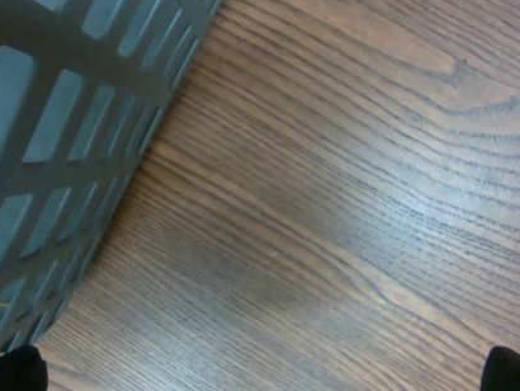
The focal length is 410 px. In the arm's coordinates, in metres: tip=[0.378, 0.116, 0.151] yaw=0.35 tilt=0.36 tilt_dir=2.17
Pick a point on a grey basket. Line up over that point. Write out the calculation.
Grey basket: at (51, 69)
Going straight down, the gripper lands at: (281, 252)
Error right in the picture ≈ -0.050 m
Error up in the picture ≈ 0.069 m
Picture right, in the arm's axes = (cos(yaw), sin(yaw)) = (cos(0.35), sin(0.35)) = (0.939, 0.343)
Picture up, in the arm's axes = (-sin(yaw), cos(yaw)) = (-0.343, 0.939)
Move = error right × picture right + error up × picture up = -0.050 × (0.939, 0.343) + 0.069 × (-0.343, 0.939) = (-0.071, 0.048) m
New position = tip + move = (0.378, 0.116) + (-0.071, 0.048) = (0.307, 0.164) m
Distance to move = √((-0.071)² + 0.048²) = 0.086 m
Already lined up (within 0.02 m)? 0.086 ≥ 0.02, so no
